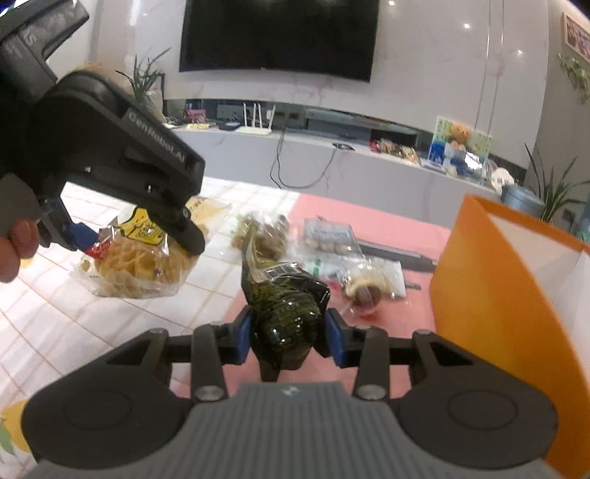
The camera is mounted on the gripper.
Input: What's the z-distance of the orange box located at [490, 280] from the camera (inches)? A rough figure will do. Return JSON.
Output: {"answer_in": 6}
Input: Of the pink mat located at [387, 221] and the dark green packet located at [286, 317], which sits deeper in the scene? Return JSON.
Output: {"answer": "pink mat"}
Input: How far is the surface at [301, 123] from me, looking through this camera (inches)? A rough figure will do. Return JSON.
Output: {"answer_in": 64}
Input: what depth is the surface at [449, 273] at
(Unit: inches) A rough figure will do. Return JSON.
Output: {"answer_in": 9}
